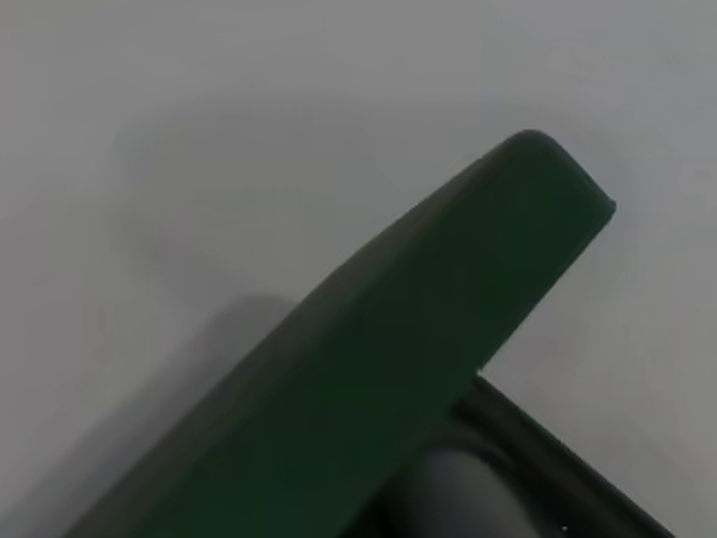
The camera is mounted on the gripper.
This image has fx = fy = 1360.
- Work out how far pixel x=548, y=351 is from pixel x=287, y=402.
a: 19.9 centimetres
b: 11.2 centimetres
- b
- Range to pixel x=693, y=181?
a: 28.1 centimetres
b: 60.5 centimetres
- a
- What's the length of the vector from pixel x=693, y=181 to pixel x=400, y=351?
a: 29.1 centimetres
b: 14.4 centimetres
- b
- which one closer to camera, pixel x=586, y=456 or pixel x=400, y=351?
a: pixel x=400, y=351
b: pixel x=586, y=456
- a
